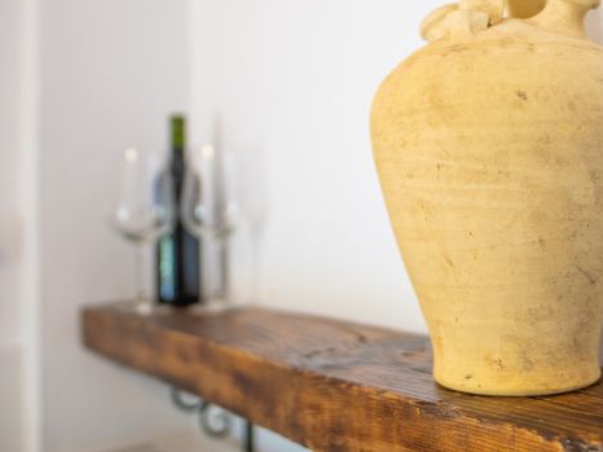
What's the z-distance of the wine bottle at pixel (180, 237) from the camera? Answer: approximately 6 ft
What length does the wine bottle at pixel (180, 237) have? Answer: approximately 1 ft
Would the wine glass at pixel (212, 211) make it through a 0.4 ft-wide passage? (Y/N) Answer: Y
